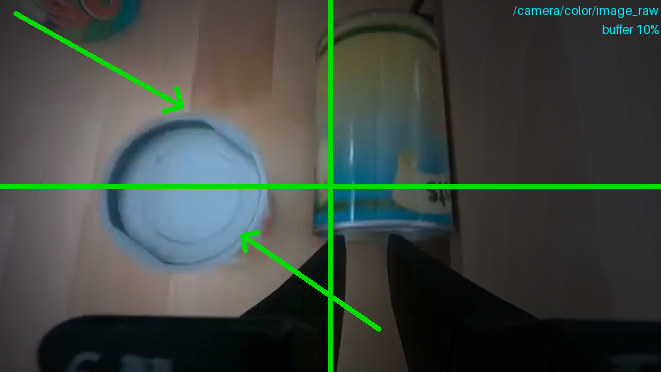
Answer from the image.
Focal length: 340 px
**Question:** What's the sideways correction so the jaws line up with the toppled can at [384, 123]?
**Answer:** Probably 1.2 centimetres to the right.

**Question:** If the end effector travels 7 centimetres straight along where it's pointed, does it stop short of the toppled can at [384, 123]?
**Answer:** no

